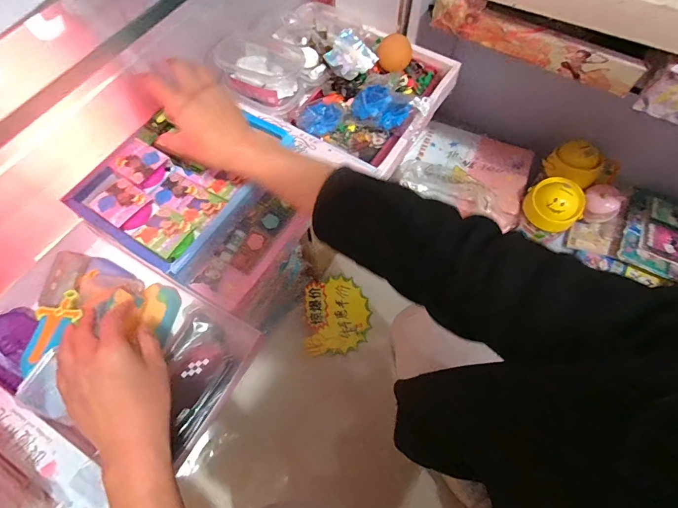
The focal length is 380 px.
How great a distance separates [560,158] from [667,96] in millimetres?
340

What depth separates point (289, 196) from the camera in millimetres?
378

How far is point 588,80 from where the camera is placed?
20.53 inches

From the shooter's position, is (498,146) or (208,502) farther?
(498,146)

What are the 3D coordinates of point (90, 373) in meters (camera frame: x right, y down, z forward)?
(-0.202, 0.097, 0.313)

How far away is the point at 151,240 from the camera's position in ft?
1.353

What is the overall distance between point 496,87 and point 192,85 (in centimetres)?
79.0

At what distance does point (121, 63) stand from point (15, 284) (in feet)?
0.933

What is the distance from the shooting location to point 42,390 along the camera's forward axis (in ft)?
1.266

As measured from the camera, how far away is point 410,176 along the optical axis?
2.651ft

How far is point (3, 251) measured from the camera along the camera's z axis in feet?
1.464

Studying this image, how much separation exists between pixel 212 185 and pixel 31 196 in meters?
0.216

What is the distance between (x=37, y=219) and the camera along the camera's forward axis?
47.4 centimetres

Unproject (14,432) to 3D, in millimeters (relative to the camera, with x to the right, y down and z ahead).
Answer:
(-312, 171, 369)

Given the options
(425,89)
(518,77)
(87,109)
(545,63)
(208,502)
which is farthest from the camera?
(518,77)

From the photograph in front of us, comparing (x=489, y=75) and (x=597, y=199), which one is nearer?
(x=597, y=199)

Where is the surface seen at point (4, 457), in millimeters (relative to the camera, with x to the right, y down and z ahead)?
(-314, 191, 361)

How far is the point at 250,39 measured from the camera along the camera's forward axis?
0.562 meters

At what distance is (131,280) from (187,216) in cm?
10.0

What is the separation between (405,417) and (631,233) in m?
0.663

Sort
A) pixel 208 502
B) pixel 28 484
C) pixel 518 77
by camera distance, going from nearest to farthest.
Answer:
pixel 28 484, pixel 208 502, pixel 518 77

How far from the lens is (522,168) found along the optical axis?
849 mm

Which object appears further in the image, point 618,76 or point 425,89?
point 425,89
